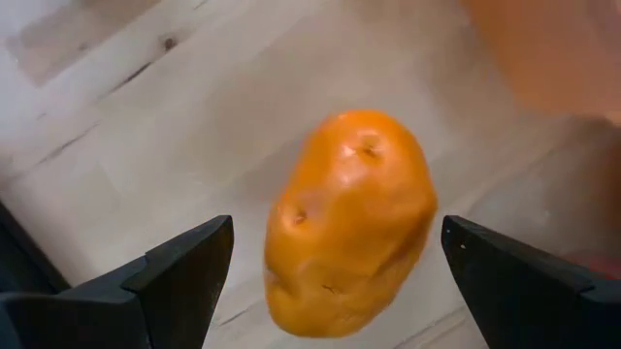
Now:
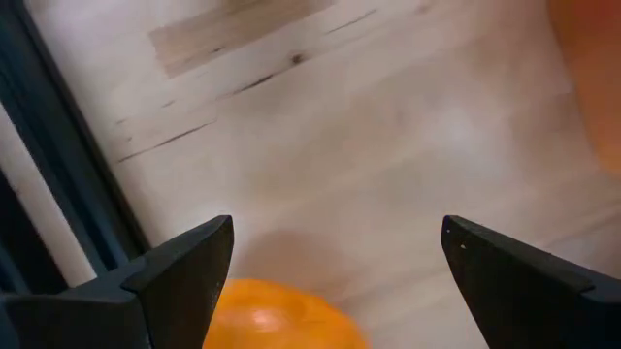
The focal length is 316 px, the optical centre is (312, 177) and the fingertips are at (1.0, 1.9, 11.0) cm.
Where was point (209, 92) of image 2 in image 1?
[86, 93]
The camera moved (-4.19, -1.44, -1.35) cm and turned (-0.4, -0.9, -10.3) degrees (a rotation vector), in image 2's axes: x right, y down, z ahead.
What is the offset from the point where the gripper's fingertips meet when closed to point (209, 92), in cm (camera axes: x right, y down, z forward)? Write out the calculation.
In image 1: (86, 93)
Lens distortion: small
Without the rotation = (86, 93) rotated by (0.4, 0.9, 10.3) degrees = (111, 53)
Parallax in x = 111 − 209 = -98 px
Pixels from centre = 111 − 312 = -201 px
Depth = (focal length × move right − pixels from centre × move ahead) / parallax = (316 × (-4.19) − (-201) × (-1.35)) / (-98) = (-1324.04 − 271.35) / (-98) = -1595.39 / (-98) = 16.3 cm
Right of the camera = (x − centre x) × depth / focal length = (209 − 312) × 16.3 / 316 = -5.3 cm
Down from the camera = (y − centre y) × depth / focal length = (92 − 177) × 16.3 / 316 = -4.4 cm
From the fingertips = (right, down, depth) − fingertips = (-5.3, -4.4, 16.3) − (1.0, 1.9, 11.0) = (-6.3, -6.3, 5.3) cm
Between the fingers? no
